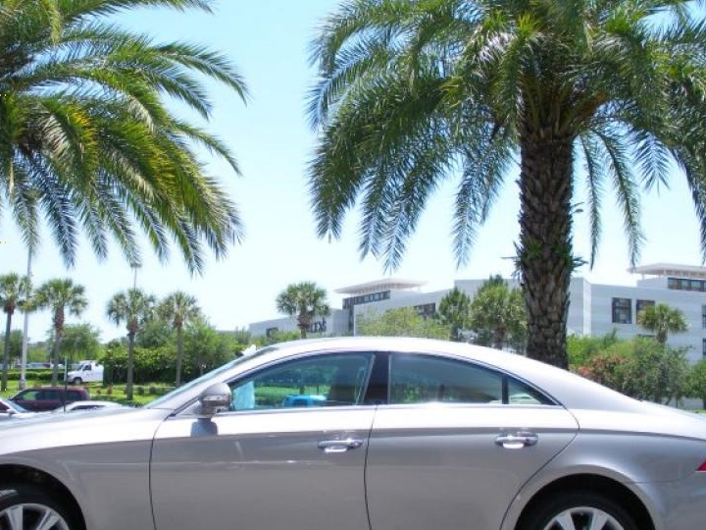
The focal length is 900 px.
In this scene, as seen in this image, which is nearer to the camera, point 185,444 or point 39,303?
point 185,444

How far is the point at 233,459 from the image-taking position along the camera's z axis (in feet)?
16.0

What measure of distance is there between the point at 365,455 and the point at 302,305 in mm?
62057

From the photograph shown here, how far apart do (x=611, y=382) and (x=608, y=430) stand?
61238 mm

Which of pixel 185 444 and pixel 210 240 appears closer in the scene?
pixel 185 444

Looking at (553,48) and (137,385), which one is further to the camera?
(137,385)

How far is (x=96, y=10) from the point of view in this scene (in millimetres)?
12284

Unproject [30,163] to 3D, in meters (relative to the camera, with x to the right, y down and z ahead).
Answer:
(-5.35, -1.69, 14.70)

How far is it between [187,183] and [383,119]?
279cm

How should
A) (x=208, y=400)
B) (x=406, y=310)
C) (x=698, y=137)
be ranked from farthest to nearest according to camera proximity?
(x=406, y=310), (x=698, y=137), (x=208, y=400)

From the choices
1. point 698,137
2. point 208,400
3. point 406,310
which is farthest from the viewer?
point 406,310

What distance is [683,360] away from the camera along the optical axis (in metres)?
67.4

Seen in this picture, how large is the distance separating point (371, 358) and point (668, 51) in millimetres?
7975

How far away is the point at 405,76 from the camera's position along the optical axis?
12.0m

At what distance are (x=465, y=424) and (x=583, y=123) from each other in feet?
26.9

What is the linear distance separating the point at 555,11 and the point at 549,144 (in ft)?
7.14

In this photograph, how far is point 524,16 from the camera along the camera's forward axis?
11.1 m

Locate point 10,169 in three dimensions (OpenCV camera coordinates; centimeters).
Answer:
(-418, -117, 1077)

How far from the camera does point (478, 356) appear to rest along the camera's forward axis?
548 centimetres

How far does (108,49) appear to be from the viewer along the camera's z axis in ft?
41.5

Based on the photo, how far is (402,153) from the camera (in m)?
12.8

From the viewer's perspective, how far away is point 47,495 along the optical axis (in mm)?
4847

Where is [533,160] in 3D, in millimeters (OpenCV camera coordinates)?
(2411, -1395, 12215)
